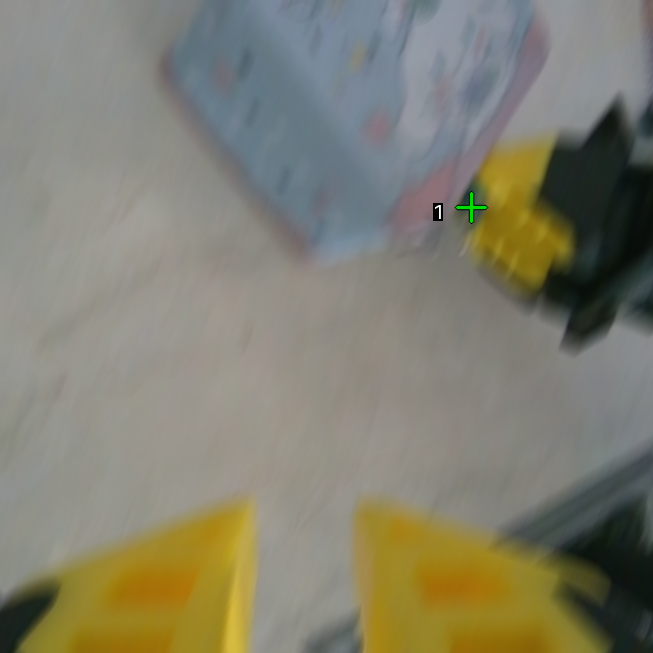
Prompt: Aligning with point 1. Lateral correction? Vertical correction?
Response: 3.4 in to the right; 0.4 in up.

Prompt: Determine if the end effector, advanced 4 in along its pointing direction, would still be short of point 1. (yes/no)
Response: Yes.

